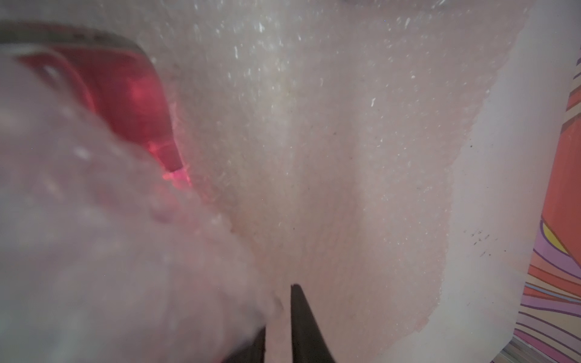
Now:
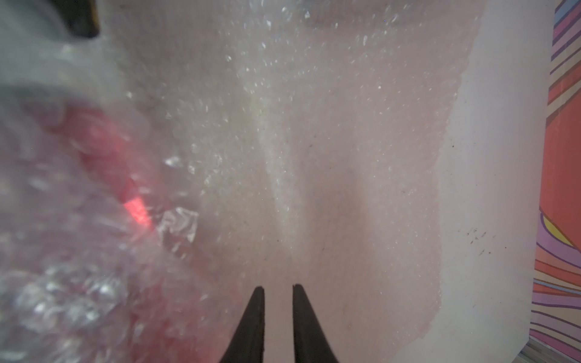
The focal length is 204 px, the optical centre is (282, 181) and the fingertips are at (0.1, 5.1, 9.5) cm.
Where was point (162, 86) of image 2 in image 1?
[190, 54]
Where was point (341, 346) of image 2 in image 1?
[344, 335]
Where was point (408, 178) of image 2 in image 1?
[426, 175]
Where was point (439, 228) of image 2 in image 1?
[448, 228]
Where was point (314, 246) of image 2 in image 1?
[327, 237]
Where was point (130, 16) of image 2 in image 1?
out of view
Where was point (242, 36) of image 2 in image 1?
[278, 6]
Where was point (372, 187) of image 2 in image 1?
[390, 182]
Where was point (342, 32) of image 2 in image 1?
[384, 12]
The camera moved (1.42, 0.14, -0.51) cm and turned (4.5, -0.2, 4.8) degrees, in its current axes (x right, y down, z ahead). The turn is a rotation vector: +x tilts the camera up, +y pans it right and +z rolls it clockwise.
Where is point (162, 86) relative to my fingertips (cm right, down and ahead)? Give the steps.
Match in image 1: (190, 54)
Lens distortion: small
Corrected for the turn = (190, 54) rotated by (-4.5, 0.2, -4.8) degrees = (186, 83)
Parallax in x = 186 - 162 = 24 px
Pixels from centre = 186 - 282 = -96 px
Depth = (focal length · move right - pixels from centre · move ahead) / parallax = (204 · 1.42 - (-96) · (-0.51)) / 24 = (289.68 - 48.96) / 24 = 240.72 / 24 = 10.0 cm
Right of the camera ≈ -5.9 cm
Down from the camera ≈ -4.3 cm
From the fingertips = (right, down, depth) - fingertips = (-5.9, -4.3, 10.0) - (0.1, 5.1, 9.5) = (-6.0, -9.4, 0.5) cm
Between the fingers? no
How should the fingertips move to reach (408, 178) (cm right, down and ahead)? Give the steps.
Match in image 1: (426, 175)
Lens distortion: small
Corrected for the turn = (426, 175) rotated by (-4.5, 0.2, -4.8) degrees = (427, 179)
Parallax in x = 427 - 408 = 19 px
Pixels from centre = 427 - 282 = 145 px
Depth = (focal length · move right - pixels from centre · move ahead) / parallax = (204 · 1.42 - 145 · (-0.51)) / 19 = (289.68 - (-73.95)) / 19 = 363.63 / 19 = 19.1 cm
Right of the camera = (x - centre x) · depth / focal length = (408 - 282) · 19.1 / 204 = 11.8 cm
Down from the camera = (y - centre y) · depth / focal length = (178 - 181) · 19.1 / 204 = -0.3 cm
From the fingertips = (right, down, depth) - fingertips = (11.8, -0.3, 19.1) - (0.1, 5.1, 9.5) = (11.7, -5.4, 9.6) cm
Between the fingers? no
